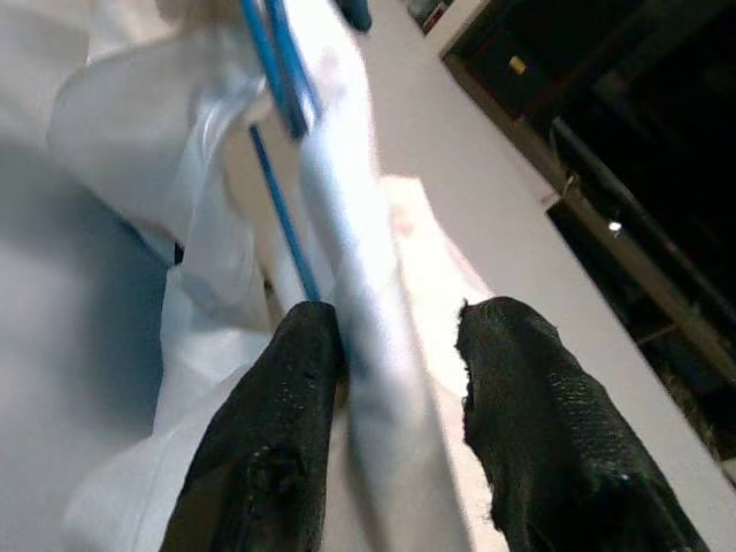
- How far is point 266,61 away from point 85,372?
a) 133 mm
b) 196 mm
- a
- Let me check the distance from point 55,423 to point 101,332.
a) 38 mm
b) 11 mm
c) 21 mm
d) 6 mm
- a
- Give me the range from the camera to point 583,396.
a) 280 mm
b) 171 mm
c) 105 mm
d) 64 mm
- d
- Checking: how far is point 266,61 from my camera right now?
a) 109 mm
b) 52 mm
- a
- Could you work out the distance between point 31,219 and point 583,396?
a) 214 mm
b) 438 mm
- a
